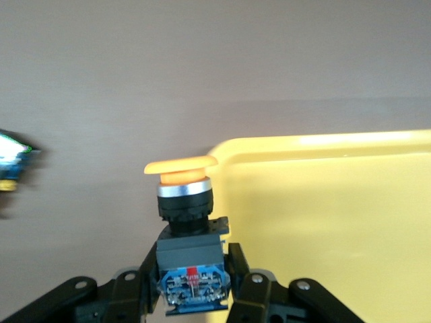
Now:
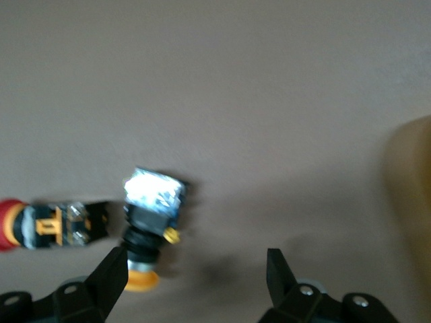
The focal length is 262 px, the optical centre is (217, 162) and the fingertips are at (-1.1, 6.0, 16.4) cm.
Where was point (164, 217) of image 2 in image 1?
[2, 168]
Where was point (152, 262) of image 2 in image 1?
out of view
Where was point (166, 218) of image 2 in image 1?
[3, 170]
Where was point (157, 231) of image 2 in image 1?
out of view
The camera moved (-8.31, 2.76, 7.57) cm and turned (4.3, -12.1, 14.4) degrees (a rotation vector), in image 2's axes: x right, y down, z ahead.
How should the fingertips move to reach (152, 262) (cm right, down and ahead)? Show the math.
Same point in image 1: out of view, so can't triangulate
Depth by eye ~ 17.5 cm
Right of the camera = (x - centre x) * depth / focal length = (152 - 217) * 17.5 / 262 = -4.3 cm
Down from the camera = (y - centre y) * depth / focal length = (262 - 162) * 17.5 / 262 = 6.7 cm
Offset = (right, down, depth) - fingertips = (-4.3, 6.7, 17.5) - (-1.1, 6.0, 16.4) = (-3.2, 0.7, 1.1) cm
If I closed now, would that point be between the fingertips? maybe
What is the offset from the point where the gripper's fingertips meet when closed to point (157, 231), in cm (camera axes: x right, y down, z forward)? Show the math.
Same point in image 1: out of view, so can't triangulate
Depth by eye ~ 17.2 cm
Right of the camera = (x - centre x) * depth / focal length = (157 - 217) * 17.2 / 262 = -3.9 cm
Down from the camera = (y - centre y) * depth / focal length = (231 - 162) * 17.2 / 262 = 4.5 cm
Offset = (right, down, depth) - fingertips = (-3.9, 4.5, 17.2) - (-1.1, 6.0, 16.4) = (-2.8, -1.5, 0.8) cm
If I closed now, would that point be between the fingertips? maybe
